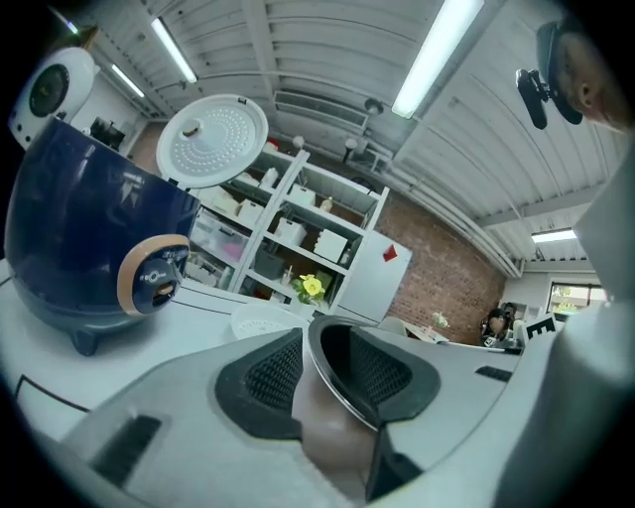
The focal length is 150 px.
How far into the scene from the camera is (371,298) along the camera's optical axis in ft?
4.629

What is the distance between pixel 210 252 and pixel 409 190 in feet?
8.457

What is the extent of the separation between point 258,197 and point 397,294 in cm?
239.7

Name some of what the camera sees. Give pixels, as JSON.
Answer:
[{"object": "pot wall", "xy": [332, 438]}]

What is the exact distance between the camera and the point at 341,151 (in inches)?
73.61

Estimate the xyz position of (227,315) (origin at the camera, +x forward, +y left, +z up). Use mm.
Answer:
(301, 222, -141)

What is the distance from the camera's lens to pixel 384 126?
145.8cm

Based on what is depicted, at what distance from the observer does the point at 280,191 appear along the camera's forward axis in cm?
139.2

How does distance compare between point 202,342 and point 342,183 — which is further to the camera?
point 342,183

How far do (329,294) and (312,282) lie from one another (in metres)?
1.316

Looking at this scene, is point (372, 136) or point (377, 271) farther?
point (372, 136)

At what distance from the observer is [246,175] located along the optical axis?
145.9 cm

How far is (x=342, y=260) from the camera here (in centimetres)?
154.8

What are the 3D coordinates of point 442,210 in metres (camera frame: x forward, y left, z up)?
(1.851, -1.772, 0.653)

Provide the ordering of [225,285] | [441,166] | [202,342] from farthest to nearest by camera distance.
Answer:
1. [441,166]
2. [225,285]
3. [202,342]

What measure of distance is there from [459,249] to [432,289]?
0.925m

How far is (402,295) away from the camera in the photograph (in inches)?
79.89

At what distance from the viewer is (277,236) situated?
1400 mm
